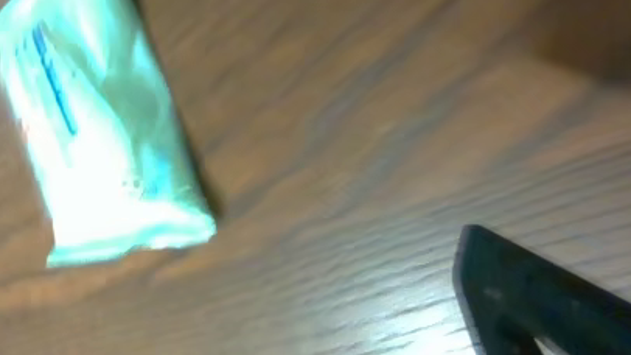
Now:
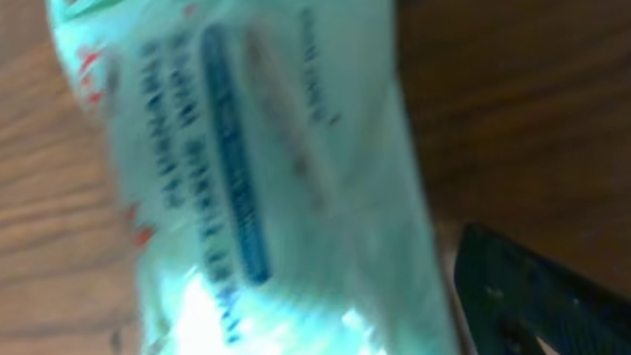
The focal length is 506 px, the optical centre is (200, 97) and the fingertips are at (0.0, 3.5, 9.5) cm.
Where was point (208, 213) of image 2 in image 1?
[48, 107]
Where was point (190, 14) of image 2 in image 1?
[25, 17]
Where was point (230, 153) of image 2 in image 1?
[51, 75]
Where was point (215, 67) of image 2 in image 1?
[37, 38]
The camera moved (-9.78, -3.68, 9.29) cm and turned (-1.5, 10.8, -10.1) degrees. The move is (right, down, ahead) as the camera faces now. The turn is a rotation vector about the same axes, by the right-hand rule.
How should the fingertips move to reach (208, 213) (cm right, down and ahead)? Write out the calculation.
Same point in image 1: (48, 107)
Lens distortion: small
Corrected for the turn = (48, 107) rotated by (1.5, -10.8, 10.1) degrees = (-61, 56)
Disparity in x = -61 - 208 = -269 px
Pixels from centre = -61 - 200 = -261 px
Depth = (focal length * move right - pixels from centre * move ahead) / disparity = (506 * (-9.78) - (-261) * 9.29) / (-269) = (-4948.68 - (-2424.69)) / (-269) = -2523.99 / (-269) = 9.4 cm
Right of the camera = (x - centre x) * depth / focal length = (208 - 200) * 9.4 / 506 = 0.1 cm
Down from the camera = (y - centre y) * depth / focal length = (213 - 97) * 9.4 / 506 = 2.2 cm
Offset = (right, down, depth) - fingertips = (0.1, 2.2, 9.4) - (0.0, 3.5, 9.5) = (0.1, -1.3, -0.1) cm
Between the fingers? maybe
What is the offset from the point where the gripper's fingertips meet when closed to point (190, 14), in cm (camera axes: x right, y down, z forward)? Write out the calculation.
Same point in image 1: (25, 17)
Lens distortion: small
Corrected for the turn = (25, 17) rotated by (1.5, -10.8, 10.1) degrees = (-71, -45)
Disparity in x = -71 - 190 = -261 px
Pixels from centre = -71 - 200 = -271 px
Depth = (focal length * move right - pixels from centre * move ahead) / disparity = (506 * (-9.78) - (-271) * 9.29) / (-261) = (-4948.68 - (-2517.59)) / (-261) = -2431.09 / (-261) = 9.3 cm
Right of the camera = (x - centre x) * depth / focal length = (190 - 200) * 9.3 / 506 = -0.2 cm
Down from the camera = (y - centre y) * depth / focal length = (14 - 97) * 9.3 / 506 = -1.5 cm
Offset = (right, down, depth) - fingertips = (-0.2, -1.5, 9.3) - (0.0, 3.5, 9.5) = (-0.2, -5.0, -0.2) cm
Between the fingers? no
